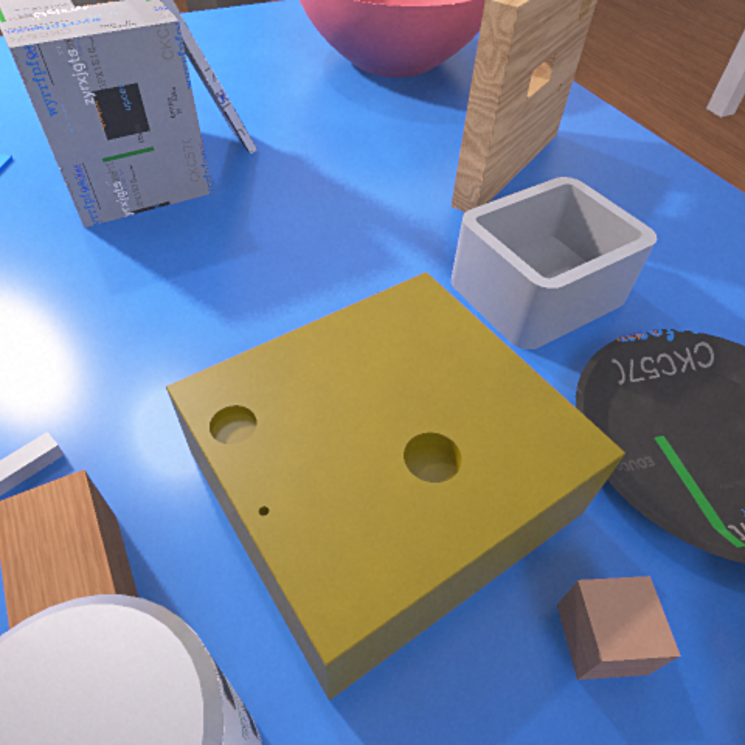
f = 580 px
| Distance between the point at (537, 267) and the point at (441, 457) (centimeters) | 20.8 |
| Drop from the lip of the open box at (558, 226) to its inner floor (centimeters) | 4.5 |
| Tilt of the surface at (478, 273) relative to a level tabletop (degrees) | 90 |
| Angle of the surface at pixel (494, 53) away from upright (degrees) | 0 |
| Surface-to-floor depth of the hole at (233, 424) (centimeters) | 0.6 |
